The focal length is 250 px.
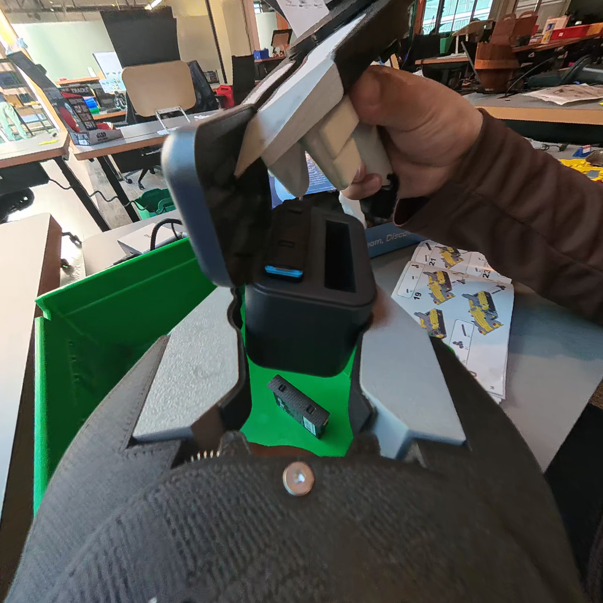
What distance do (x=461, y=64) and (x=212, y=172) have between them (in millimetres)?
4134

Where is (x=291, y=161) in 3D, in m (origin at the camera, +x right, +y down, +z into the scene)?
(-0.006, -0.088, 0.159)

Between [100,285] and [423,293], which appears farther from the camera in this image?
[423,293]

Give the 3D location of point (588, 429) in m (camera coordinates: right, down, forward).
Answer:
(0.322, 0.143, 0.283)

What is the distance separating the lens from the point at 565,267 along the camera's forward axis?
228mm

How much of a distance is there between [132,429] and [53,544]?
2.1cm

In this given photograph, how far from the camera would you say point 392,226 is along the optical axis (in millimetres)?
381

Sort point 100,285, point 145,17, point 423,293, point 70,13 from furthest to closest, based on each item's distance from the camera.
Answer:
point 70,13 → point 145,17 → point 423,293 → point 100,285

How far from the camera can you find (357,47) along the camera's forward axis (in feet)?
0.352

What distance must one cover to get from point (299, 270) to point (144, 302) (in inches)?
10.72

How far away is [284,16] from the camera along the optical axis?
54.0 centimetres

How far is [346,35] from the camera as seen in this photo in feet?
0.355

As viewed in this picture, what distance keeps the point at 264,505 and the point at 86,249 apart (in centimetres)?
65.5

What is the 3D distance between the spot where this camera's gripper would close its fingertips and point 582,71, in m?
1.348

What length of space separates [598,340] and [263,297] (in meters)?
0.370

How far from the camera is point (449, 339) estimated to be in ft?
0.905

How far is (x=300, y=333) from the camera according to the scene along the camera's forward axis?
9.6cm

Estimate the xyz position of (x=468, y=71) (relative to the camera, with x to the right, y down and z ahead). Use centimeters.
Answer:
(197.3, -272.3, 299.0)

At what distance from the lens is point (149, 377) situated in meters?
0.075

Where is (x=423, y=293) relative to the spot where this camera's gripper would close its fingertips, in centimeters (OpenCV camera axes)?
(15.6, 0.4, 17.0)

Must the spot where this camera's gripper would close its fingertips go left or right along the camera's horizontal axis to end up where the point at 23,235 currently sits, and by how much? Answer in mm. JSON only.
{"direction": "left", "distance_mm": 468}

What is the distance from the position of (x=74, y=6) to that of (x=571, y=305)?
25.271 feet

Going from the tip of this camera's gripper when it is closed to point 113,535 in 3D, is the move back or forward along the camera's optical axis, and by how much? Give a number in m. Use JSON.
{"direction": "back", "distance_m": 0.110}

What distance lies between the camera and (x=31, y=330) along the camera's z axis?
0.245 meters

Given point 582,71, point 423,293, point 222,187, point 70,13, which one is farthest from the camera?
point 70,13

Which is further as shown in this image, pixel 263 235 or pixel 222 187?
pixel 263 235

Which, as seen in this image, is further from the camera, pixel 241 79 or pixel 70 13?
pixel 70 13
